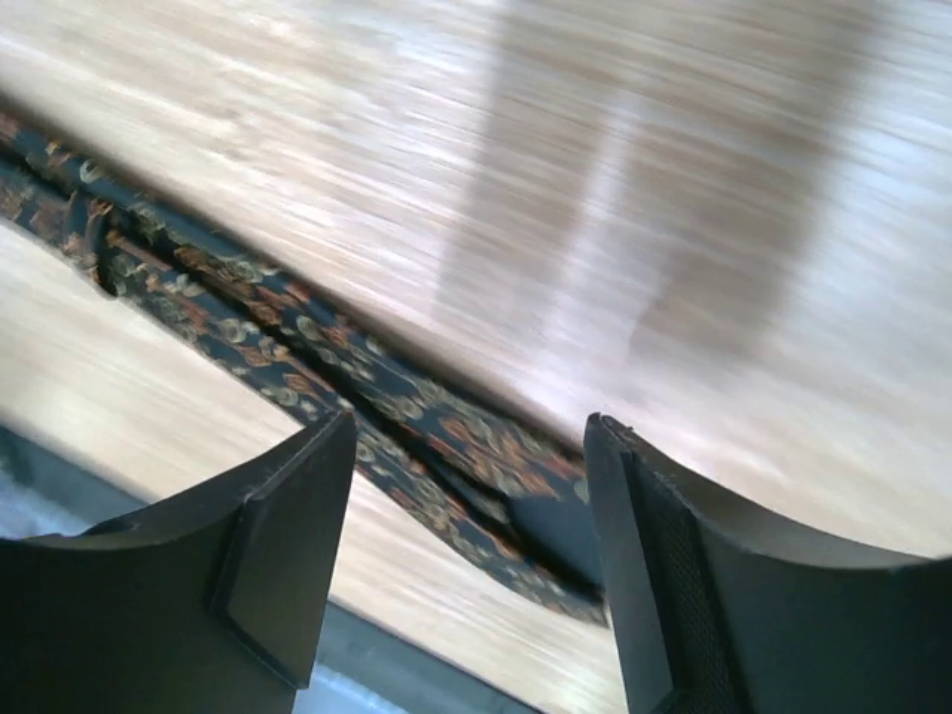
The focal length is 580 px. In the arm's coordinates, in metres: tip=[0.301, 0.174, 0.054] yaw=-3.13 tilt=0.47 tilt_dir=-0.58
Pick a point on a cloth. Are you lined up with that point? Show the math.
Cloth: at (441, 452)
Spot straight below the gripper: (517, 349)
Offset right in the image: about -0.027 m
Offset up in the image: about -0.053 m
Image right, in the arm's axes = (cos(yaw), sin(yaw)) = (cos(-3.13), sin(-3.13)) = (-1.000, -0.012)
Image up, in the arm's axes = (-sin(yaw), cos(yaw)) = (0.012, -1.000)
Move = offset right * image right + offset up * image up = -0.027 * (-1.000, -0.012) + (-0.053) * (0.012, -1.000) = (0.026, 0.053) m
New position = tip + move = (0.301, 0.174) + (0.026, 0.053) = (0.327, 0.227) m
Length of the move = sqrt(0.026^2 + 0.053^2) = 0.059 m
Lined up (within 0.02 m)? 0.059 >= 0.02, so no
